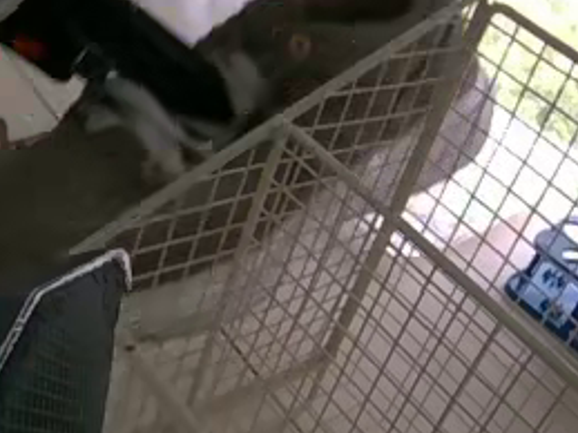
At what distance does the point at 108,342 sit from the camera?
101 mm

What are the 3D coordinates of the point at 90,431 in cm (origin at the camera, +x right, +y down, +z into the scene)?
(-2.1, 2.2, 9.3)

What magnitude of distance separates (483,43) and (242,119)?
0.10 metres

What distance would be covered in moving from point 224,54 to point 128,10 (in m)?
0.04

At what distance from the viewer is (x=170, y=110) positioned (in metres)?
0.36

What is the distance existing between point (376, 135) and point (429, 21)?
45mm

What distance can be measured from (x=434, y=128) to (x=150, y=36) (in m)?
0.12

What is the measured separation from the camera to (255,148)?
0.911ft

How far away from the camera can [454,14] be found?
1.008 ft

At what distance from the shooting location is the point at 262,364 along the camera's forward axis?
0.44 m

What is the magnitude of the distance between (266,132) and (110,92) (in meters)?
0.10

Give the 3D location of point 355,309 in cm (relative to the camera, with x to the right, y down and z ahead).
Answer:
(3.2, 4.4, 42.1)

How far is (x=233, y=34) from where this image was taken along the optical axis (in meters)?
0.37

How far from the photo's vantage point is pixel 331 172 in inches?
12.00

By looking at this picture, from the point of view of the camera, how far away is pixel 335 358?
45.3cm

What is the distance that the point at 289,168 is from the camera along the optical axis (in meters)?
0.29

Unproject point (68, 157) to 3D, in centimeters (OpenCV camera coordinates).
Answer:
(-8.9, -2.4, 36.4)
